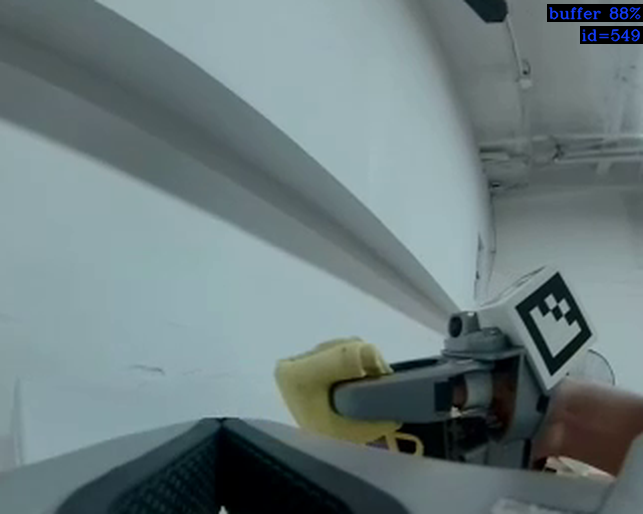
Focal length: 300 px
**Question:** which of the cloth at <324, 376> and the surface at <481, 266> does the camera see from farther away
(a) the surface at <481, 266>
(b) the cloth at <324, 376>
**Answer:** a

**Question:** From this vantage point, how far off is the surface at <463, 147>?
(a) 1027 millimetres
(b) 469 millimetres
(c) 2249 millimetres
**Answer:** c

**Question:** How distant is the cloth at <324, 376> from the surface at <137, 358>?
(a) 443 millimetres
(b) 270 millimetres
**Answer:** a

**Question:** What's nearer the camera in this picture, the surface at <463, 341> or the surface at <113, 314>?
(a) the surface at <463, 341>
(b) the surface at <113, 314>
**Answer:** a

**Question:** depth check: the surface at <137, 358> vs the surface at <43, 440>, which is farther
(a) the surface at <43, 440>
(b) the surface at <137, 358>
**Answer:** b

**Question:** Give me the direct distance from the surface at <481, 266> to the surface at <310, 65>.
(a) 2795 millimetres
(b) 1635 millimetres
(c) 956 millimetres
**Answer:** a

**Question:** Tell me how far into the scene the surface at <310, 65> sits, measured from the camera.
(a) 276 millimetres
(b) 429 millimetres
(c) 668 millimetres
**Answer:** c

